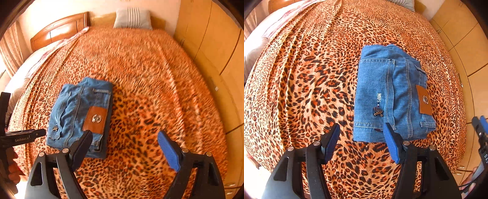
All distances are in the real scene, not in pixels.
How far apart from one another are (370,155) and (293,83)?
0.257 metres

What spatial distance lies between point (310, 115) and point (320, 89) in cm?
6.4

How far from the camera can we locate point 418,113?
7.16 inches

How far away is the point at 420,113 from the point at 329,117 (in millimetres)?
202

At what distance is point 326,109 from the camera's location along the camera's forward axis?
0.194 meters

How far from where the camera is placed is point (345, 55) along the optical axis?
0.241 meters

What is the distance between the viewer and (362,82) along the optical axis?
0.633ft

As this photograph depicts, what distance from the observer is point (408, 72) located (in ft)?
0.668

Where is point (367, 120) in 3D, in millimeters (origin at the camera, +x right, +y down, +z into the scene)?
(10, 36, 171)

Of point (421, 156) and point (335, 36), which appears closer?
point (421, 156)

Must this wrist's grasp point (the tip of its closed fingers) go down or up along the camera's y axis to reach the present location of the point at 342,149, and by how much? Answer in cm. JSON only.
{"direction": "down", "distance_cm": 6.7}

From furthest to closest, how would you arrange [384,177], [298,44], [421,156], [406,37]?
[406,37], [298,44], [384,177], [421,156]

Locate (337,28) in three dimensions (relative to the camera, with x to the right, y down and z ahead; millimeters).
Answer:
(-96, -273, 274)

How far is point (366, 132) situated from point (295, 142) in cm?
16.4

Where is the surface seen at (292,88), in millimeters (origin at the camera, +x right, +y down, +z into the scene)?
(-182, -32, 192)

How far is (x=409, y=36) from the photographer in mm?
348

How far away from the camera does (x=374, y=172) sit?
0.548 feet

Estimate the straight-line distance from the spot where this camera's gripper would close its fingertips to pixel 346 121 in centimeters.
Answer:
7.3

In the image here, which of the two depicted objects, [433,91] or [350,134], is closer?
[350,134]

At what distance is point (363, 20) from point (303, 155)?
1.622 feet

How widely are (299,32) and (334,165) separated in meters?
0.470

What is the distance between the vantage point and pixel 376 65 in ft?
0.660

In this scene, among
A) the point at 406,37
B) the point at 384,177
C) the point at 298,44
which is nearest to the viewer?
the point at 384,177

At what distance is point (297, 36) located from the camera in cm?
23.4

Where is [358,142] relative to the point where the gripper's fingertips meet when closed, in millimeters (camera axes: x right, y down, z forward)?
(-7, 52, 54)

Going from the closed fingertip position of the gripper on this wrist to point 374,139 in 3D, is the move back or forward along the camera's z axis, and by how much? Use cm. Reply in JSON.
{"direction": "forward", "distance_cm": 3.2}

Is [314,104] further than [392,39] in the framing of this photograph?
No
